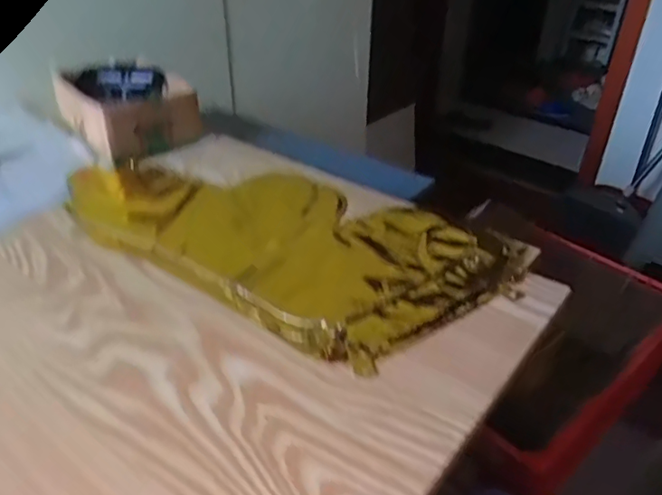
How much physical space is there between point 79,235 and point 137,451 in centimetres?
28.1

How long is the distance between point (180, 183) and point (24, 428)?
13.92 inches

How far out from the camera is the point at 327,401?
0.382m

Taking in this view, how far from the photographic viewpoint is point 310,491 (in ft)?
1.066

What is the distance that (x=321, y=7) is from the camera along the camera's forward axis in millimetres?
1632

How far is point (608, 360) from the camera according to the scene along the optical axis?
31.13 inches

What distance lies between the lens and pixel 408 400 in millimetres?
379

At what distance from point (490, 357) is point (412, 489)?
136mm

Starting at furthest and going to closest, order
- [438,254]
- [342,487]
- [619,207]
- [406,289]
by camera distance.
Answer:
[619,207], [438,254], [406,289], [342,487]

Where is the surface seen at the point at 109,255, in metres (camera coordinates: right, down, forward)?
(-0.207, 0.007, 0.522)

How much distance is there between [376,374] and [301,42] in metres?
1.552

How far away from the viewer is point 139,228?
1.943 feet

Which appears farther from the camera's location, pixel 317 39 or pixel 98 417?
pixel 317 39

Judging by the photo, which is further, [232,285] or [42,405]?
[232,285]

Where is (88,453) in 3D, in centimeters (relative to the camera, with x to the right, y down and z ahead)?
(-15.0, 12.8, 34.6)

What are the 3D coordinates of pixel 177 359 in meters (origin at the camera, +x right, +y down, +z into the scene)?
(-0.113, 0.083, 0.414)

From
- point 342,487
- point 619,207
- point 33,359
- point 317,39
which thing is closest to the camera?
point 342,487

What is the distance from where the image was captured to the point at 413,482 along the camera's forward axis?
0.328 meters

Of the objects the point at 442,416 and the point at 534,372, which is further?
the point at 534,372

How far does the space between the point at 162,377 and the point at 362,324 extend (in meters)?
0.158

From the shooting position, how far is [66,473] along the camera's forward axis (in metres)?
0.335

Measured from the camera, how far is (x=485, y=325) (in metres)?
0.450

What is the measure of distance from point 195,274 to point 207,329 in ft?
0.247
